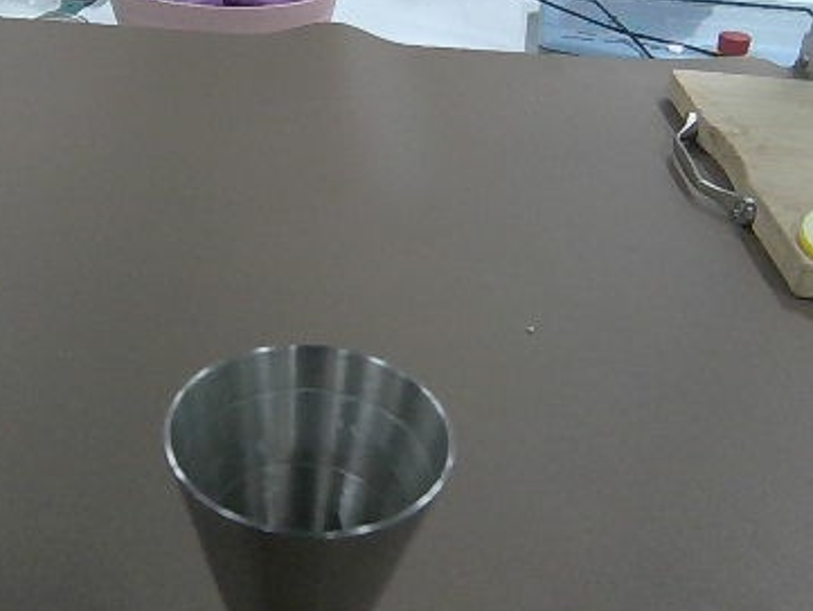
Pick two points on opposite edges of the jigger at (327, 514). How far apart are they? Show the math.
True size ~ 4.1 cm
Edge pixels: (205, 558), (449, 472)
Apparent size = sqrt((449 - 205)**2 + (558 - 472)**2) = 259 px
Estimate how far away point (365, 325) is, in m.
0.41
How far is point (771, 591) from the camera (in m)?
0.30
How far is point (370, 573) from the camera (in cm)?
16.3
